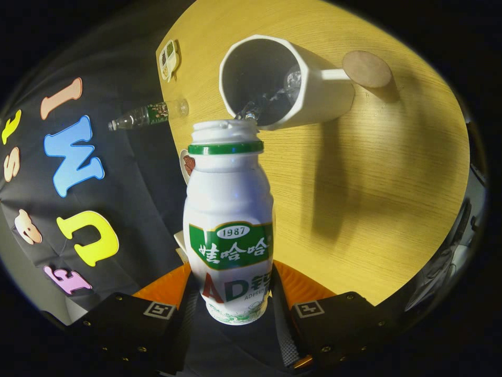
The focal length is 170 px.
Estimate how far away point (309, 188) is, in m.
0.23
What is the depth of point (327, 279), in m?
0.26
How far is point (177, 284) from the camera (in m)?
0.09
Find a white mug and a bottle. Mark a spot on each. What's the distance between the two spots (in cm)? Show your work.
White mug: at (331, 88), depth ≈ 8.3 cm
Bottle: at (228, 214), depth ≈ 8.1 cm
Difference across the image ≈ 12.0 cm
Depth difference = 8.3 - 8.1 = 0.2 cm
Straight-line distance = √(difference across the image² + depth difference²) = √(12.0² + 0.2²) = 12.0 cm
